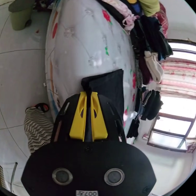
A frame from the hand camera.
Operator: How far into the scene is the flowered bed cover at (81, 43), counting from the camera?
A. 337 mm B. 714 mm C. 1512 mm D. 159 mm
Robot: D.
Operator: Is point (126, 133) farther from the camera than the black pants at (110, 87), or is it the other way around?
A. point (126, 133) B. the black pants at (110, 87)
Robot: A.
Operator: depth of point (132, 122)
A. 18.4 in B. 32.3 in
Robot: B.
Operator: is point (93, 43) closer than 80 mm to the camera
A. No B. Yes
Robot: A.
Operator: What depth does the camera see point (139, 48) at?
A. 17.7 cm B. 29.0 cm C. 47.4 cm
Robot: C.
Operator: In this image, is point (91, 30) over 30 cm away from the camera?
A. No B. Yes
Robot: A.
